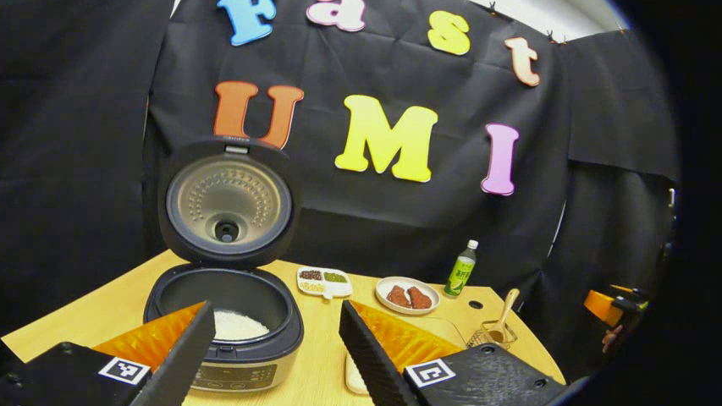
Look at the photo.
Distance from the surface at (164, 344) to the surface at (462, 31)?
1.370m

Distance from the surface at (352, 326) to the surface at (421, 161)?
0.907m

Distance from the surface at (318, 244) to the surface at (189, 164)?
0.670m

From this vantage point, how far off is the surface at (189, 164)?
0.325m

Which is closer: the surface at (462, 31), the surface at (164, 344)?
the surface at (164, 344)

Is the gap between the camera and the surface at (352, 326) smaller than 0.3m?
yes

